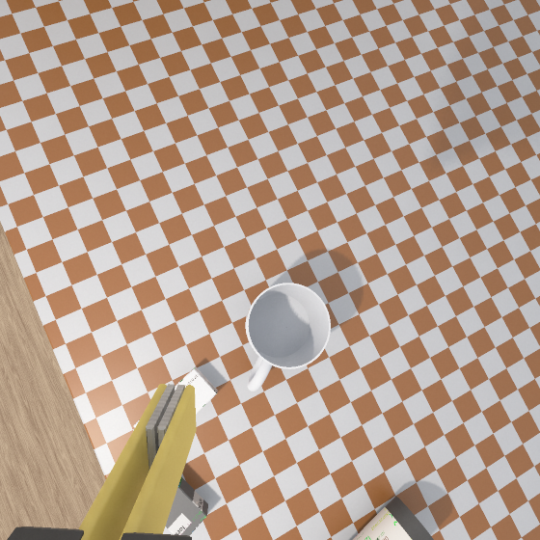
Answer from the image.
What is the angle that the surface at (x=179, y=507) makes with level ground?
0 degrees
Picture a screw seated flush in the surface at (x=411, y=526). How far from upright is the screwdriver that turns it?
32 degrees
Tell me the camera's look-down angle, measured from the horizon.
78 degrees
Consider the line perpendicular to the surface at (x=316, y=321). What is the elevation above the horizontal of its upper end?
3 degrees
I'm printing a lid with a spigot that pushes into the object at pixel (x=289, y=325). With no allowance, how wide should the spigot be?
70 millimetres
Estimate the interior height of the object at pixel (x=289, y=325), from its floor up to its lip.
59 millimetres
